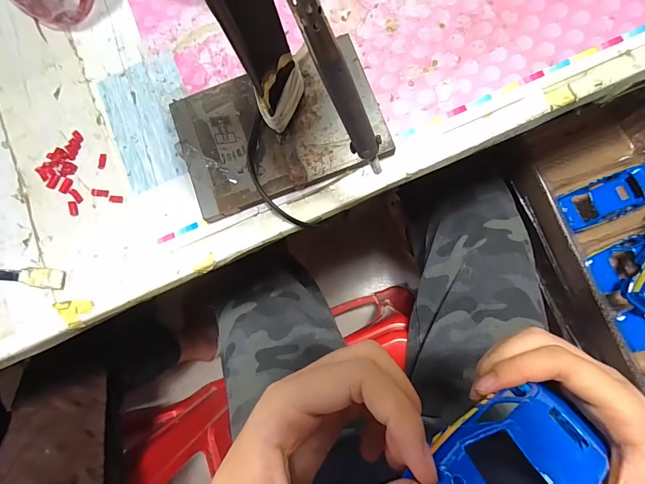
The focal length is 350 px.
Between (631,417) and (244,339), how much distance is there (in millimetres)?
386

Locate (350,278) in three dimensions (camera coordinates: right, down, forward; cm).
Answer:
(7.9, 10.4, 98.7)

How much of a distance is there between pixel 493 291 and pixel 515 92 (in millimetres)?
239

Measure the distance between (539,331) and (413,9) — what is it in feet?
0.808

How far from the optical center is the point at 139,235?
0.273m

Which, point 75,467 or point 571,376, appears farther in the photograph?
point 75,467

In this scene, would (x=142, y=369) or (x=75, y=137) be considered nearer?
(x=75, y=137)

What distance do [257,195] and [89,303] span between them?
15.6 cm

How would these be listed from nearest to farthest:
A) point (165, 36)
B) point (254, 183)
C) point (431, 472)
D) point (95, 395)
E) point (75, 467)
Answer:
point (431, 472), point (254, 183), point (165, 36), point (75, 467), point (95, 395)

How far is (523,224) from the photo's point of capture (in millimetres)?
455

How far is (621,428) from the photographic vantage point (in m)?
0.157

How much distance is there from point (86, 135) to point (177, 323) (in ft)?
2.146

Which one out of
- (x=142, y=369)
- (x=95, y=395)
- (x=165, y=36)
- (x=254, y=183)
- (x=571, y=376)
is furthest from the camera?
(x=142, y=369)

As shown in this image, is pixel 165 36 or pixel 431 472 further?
pixel 165 36

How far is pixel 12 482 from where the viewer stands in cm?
42.3

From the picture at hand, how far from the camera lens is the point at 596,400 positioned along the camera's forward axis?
0.159m

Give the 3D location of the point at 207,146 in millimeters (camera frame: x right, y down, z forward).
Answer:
(-86, -72, 263)

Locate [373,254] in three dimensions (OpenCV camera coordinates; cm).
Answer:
(14.7, 3.5, 101.0)

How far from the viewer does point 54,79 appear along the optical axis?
297mm

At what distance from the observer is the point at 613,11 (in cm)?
25.2

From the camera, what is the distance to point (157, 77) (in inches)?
11.30

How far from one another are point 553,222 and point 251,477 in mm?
446

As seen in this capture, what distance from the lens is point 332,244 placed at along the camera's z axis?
1008mm
